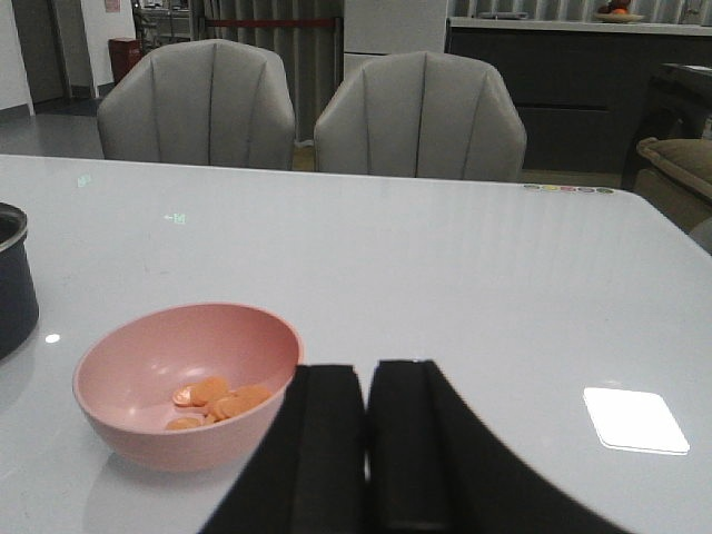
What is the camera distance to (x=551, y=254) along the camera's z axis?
0.639 meters

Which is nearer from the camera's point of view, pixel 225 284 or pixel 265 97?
pixel 225 284

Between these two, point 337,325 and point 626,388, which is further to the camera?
point 337,325

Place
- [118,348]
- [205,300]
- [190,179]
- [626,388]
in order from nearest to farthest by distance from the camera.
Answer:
[118,348] → [626,388] → [205,300] → [190,179]

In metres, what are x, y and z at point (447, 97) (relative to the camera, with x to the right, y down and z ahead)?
(0.220, -0.365, 1.277)

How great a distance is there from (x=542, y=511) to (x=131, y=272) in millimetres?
563

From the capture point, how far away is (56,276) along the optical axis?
55.5 cm

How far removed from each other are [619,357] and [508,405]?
0.124m

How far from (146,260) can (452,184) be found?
0.490 metres

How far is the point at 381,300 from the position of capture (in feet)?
1.737

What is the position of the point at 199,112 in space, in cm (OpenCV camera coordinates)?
(-38.8, -35.8, 139.1)

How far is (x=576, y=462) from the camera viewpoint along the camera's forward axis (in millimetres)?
348

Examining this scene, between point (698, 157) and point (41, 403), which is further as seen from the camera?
point (698, 157)

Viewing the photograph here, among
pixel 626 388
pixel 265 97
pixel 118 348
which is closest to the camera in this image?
pixel 118 348

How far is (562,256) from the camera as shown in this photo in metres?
0.633

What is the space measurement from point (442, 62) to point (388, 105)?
0.159 meters

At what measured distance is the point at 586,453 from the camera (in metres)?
0.356

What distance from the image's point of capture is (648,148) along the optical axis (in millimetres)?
1531

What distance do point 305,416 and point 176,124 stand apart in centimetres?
140.4

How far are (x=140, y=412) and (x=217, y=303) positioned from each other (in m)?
0.087

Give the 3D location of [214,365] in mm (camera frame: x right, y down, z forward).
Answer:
(-101, 80, 398)

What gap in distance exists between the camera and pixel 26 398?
0.388 meters

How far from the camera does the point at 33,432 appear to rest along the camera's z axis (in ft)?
1.179
